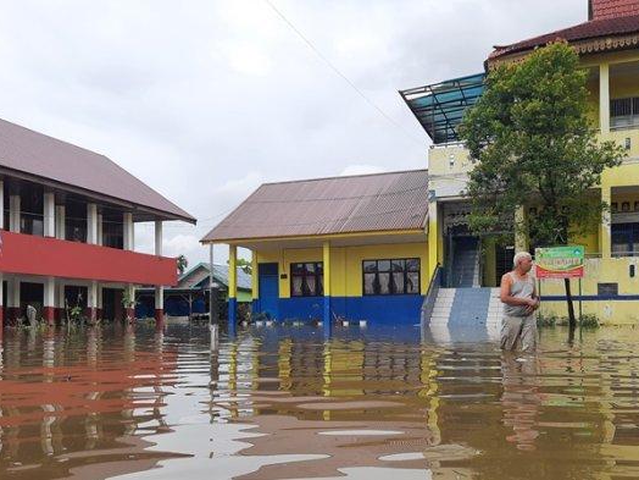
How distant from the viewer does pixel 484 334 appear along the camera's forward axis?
17.1m

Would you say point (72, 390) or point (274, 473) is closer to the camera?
point (274, 473)

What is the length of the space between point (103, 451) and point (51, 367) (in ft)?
18.6

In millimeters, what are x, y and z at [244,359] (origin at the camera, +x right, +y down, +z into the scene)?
(-1003, 1603, 9655)

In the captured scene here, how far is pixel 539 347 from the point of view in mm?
11515

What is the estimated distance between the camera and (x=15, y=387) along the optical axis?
21.2ft

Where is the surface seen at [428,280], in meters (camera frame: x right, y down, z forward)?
(4.42, 1.63, 28.87)

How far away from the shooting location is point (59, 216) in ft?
95.8

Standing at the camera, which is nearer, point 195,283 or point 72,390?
point 72,390

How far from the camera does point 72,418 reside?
4.62 meters

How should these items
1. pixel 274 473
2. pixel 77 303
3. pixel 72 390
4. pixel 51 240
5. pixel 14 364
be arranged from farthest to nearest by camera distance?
pixel 77 303 > pixel 51 240 > pixel 14 364 > pixel 72 390 > pixel 274 473

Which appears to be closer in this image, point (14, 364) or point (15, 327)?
point (14, 364)

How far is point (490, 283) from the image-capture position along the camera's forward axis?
28061 mm

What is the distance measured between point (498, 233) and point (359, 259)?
805cm

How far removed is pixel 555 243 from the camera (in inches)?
884

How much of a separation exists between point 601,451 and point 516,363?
4.65 meters

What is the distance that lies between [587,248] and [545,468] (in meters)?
24.5

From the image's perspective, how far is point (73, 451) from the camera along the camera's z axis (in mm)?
3582

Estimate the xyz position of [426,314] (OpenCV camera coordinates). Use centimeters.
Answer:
(357, 248, 2385)

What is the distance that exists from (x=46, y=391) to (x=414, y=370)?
11.8ft

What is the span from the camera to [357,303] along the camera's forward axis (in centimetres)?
3062

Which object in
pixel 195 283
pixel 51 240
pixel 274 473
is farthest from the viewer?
pixel 195 283

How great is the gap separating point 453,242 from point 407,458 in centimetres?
2642
